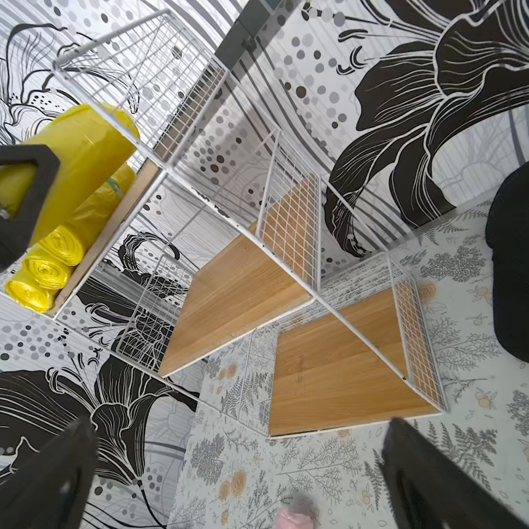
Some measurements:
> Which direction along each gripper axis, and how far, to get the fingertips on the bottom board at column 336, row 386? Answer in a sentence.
It's 0.151 m to the right, 0.284 m down and 0.279 m forward.
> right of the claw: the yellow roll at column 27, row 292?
No
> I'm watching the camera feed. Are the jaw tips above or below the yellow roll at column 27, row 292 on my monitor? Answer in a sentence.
The jaw tips appear below the yellow roll at column 27, row 292 in the picture.
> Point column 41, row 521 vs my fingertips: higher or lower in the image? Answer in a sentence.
In the image, point column 41, row 521 appears lower than the fingertips.
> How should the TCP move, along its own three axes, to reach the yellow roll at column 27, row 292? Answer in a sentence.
The fingertips will meet the yellow roll at column 27, row 292 after a gripper-frame move of 0.250 m to the left, 0.094 m down and 0.231 m forward.
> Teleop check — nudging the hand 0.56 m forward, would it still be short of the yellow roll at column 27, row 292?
No
